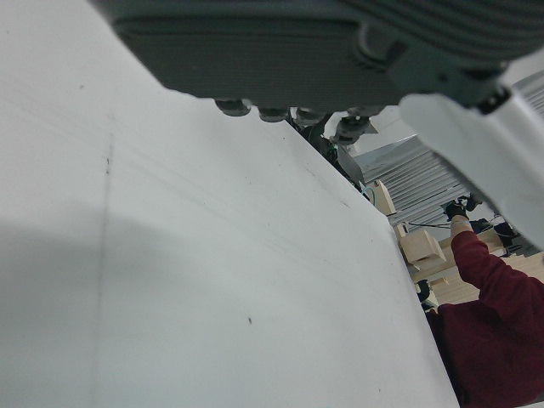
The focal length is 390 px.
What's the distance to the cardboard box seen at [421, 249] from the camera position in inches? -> 55.0 inches
